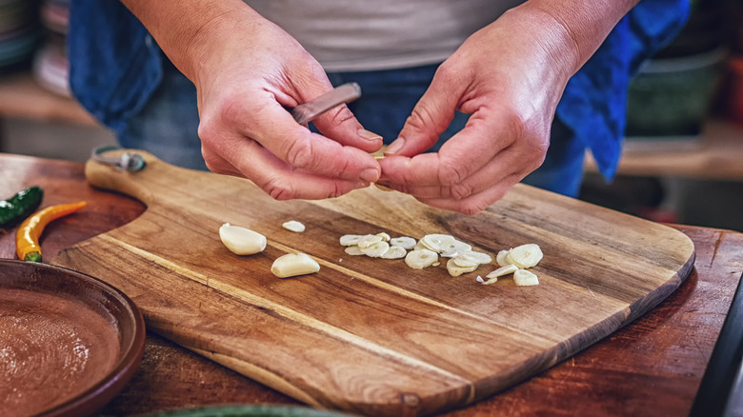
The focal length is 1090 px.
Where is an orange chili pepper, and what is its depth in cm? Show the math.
Pixel: (37, 228)
Edges: (16, 252), (84, 201)
Apparent size = √((84 − 16)² + (252 − 201)²) = 85 px
Actual size ≈ 6.3 cm
Distance from the camera = focal length × actual size ÷ apparent size = 1090 × 6.3 ÷ 85 = 80.8 cm
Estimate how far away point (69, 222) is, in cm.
86.5
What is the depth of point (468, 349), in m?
0.672
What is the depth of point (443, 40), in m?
0.956
